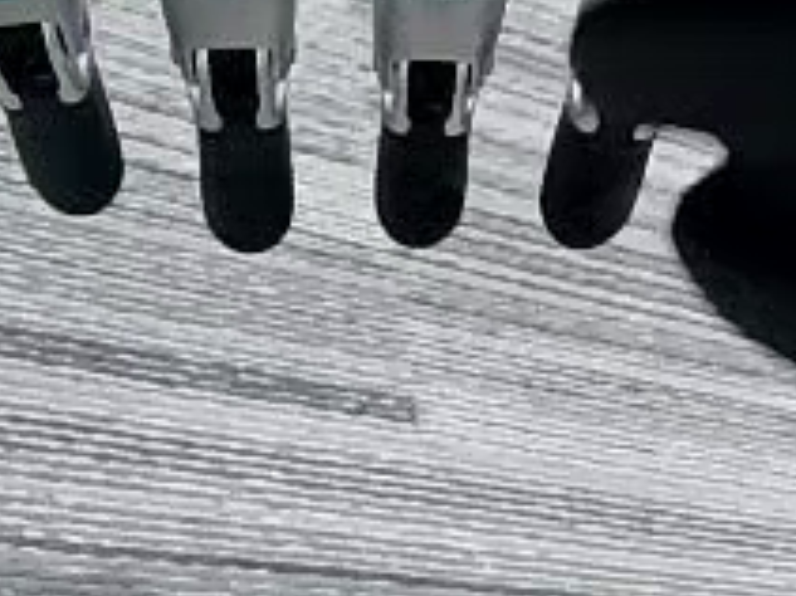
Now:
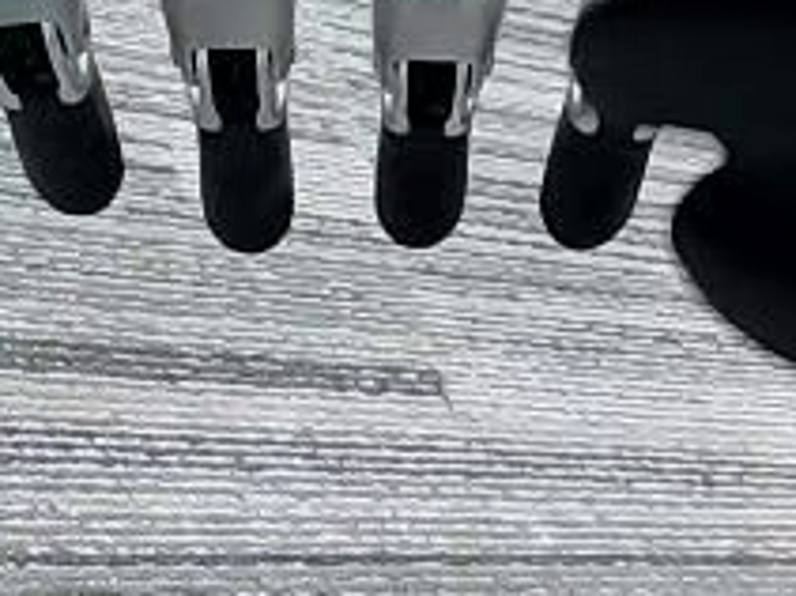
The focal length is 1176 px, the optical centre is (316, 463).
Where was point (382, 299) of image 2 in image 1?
[372, 324]
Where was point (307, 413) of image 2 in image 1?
[289, 428]
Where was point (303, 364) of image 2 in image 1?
[291, 380]
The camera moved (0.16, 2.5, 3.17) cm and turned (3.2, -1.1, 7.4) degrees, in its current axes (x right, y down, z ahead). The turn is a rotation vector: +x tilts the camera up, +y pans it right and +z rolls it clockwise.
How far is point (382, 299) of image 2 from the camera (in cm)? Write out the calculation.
In image 1: (372, 324)
Lens distortion: small
Corrected for the turn = (372, 324) rotated by (-3.2, 1.1, -7.4) degrees = (380, 382)
Shift in y = 382 - 299 = 83 px
Pixels from centre = 382 - 463 = -81 px
Depth = (focal length · move down - pixels from centre · move ahead) / shift = (1176 · 2.5 - (-81) · 3.17) / 83 = (2940 - (-256.77)) / 83 = 3196.77 / 83 = 38.5 cm
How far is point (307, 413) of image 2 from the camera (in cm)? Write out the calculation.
In image 1: (289, 428)
Lens distortion: small
Corrected for the turn = (289, 428) rotated by (-3.2, 1.1, -7.4) degrees = (311, 496)
Shift in y = 496 - 413 = 83 px
Pixels from centre = 496 - 463 = 33 px
Depth = (focal length · move down - pixels from centre · move ahead) / shift = (1176 · 2.5 - 33 · 3.17) / 83 = (2940 - 104.61) / 83 = 2835.39 / 83 = 34.2 cm
